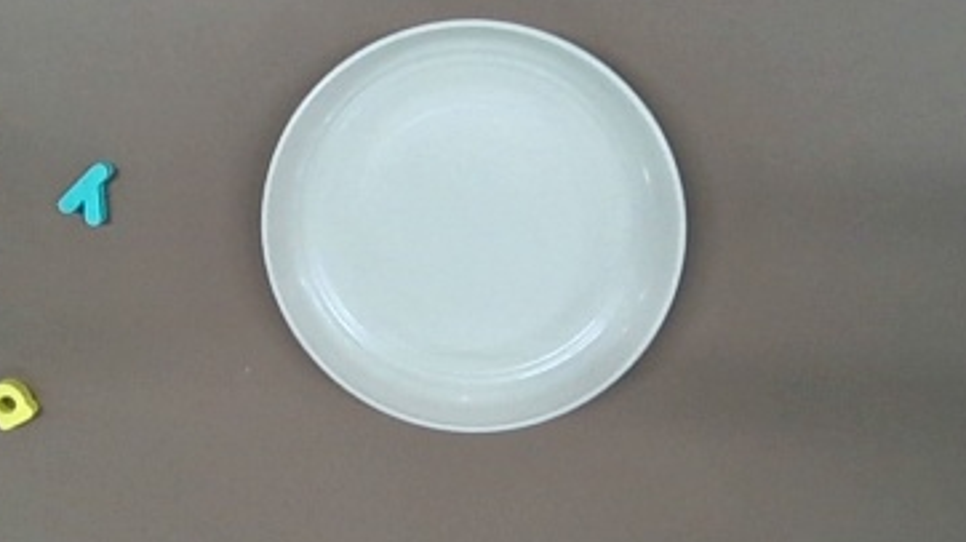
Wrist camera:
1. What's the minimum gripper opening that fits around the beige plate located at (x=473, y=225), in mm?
approximately 199 millimeters
